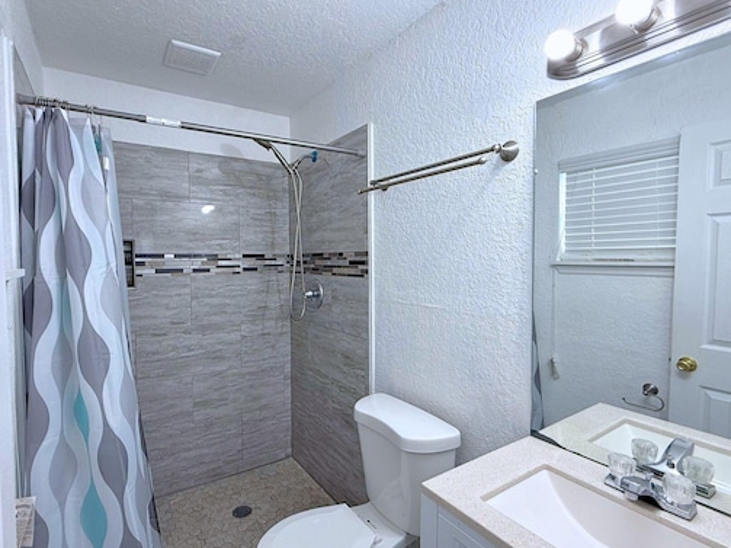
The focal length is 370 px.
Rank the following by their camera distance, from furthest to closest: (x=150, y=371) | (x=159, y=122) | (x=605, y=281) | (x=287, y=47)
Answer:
(x=150, y=371)
(x=287, y=47)
(x=159, y=122)
(x=605, y=281)

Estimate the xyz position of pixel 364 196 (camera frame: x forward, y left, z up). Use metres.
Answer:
(1.82, 0.02, 0.37)

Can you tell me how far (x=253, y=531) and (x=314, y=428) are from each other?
2.01 feet

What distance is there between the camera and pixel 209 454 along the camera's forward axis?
87.2 inches

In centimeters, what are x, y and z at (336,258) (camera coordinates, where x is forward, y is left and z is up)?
(204, 17, 9)

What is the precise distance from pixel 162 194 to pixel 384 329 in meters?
1.46

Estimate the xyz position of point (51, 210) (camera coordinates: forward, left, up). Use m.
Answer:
(1.15, 1.06, 0.22)

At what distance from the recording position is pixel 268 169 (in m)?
2.39

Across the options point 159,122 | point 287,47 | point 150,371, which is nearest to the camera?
point 159,122

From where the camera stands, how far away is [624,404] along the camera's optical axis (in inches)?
42.8

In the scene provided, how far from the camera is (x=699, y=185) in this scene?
949mm

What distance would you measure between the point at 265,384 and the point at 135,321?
2.98 ft

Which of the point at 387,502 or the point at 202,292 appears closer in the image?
the point at 387,502

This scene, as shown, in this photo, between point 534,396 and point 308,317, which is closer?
point 534,396

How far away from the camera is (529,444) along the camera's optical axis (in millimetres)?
1171

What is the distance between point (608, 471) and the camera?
3.40 feet

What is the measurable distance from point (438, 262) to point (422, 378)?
0.49m

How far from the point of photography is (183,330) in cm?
212

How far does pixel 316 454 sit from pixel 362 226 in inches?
56.7

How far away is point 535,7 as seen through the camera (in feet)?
3.87

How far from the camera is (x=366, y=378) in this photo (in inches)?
71.6

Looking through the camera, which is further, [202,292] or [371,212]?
[202,292]

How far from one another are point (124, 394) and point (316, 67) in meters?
1.70
